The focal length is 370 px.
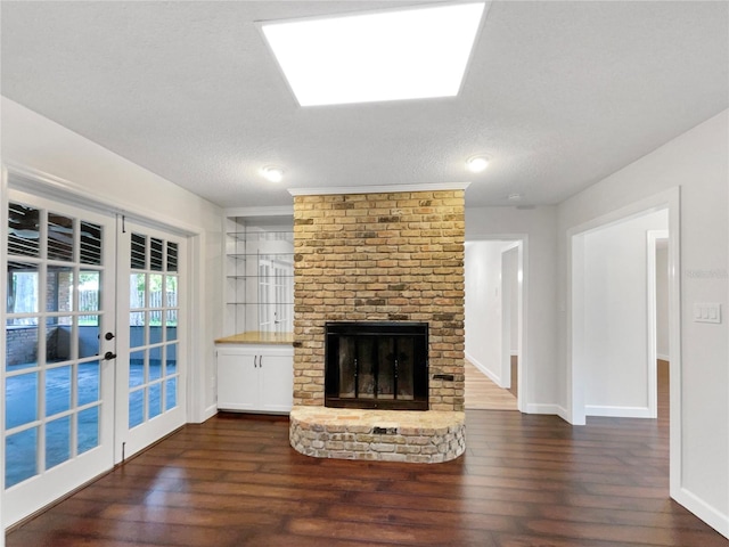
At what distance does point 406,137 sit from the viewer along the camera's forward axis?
2.41 m

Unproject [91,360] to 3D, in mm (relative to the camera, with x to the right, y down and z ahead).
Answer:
(-1955, 624, 2621)

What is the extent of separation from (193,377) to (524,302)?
3697mm

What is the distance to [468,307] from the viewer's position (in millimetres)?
7492

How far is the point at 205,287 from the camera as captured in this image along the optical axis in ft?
12.9

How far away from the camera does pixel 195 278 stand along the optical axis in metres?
3.79

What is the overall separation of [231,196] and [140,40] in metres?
2.42

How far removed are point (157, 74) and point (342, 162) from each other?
4.64ft

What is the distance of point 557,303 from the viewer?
4129mm

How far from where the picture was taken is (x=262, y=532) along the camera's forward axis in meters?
2.05

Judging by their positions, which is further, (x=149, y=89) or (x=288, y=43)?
(x=149, y=89)

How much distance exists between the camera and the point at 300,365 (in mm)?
3615

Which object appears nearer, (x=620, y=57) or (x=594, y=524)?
(x=620, y=57)

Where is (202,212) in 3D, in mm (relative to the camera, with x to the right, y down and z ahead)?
(-1730, -649, 3898)

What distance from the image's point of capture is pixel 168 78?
173cm

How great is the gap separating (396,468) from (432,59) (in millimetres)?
2737

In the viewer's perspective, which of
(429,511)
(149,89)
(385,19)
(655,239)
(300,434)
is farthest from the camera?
(655,239)

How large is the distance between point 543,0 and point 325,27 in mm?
808

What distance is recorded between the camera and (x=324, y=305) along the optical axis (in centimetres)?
361

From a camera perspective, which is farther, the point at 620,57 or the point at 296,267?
the point at 296,267

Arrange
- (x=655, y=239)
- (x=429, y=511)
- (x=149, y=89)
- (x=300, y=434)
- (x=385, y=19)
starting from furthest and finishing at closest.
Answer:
(x=655, y=239) > (x=300, y=434) > (x=429, y=511) > (x=149, y=89) > (x=385, y=19)

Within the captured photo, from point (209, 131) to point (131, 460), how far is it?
8.62 feet

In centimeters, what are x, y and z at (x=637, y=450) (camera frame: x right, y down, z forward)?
(234, 152, 314)
